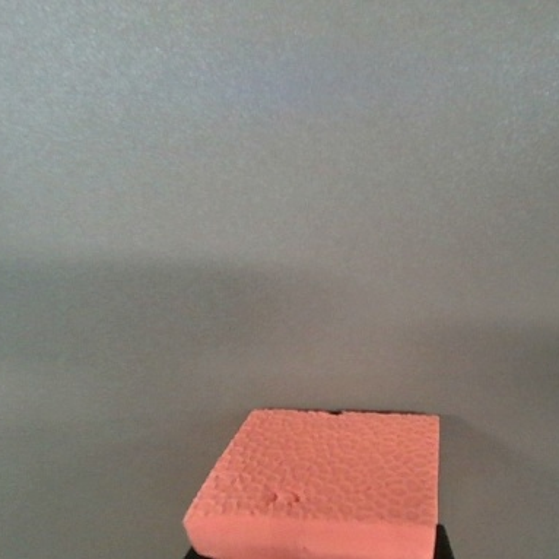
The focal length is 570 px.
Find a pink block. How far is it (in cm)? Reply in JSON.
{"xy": [313, 514], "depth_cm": 12.6}
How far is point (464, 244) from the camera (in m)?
0.17
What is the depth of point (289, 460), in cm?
14.8
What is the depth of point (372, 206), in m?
0.17
